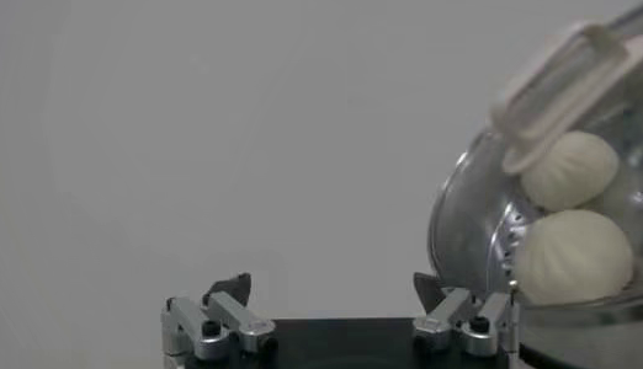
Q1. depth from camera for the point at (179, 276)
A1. ~0.603 m.

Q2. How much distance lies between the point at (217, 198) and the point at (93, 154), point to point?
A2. ~0.185 m.

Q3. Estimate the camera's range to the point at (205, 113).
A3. ~0.560 m.

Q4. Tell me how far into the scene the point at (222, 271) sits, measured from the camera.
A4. ~0.605 m.

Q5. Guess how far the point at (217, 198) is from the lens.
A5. ~0.584 m.

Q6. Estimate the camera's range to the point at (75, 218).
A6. ~0.577 m.

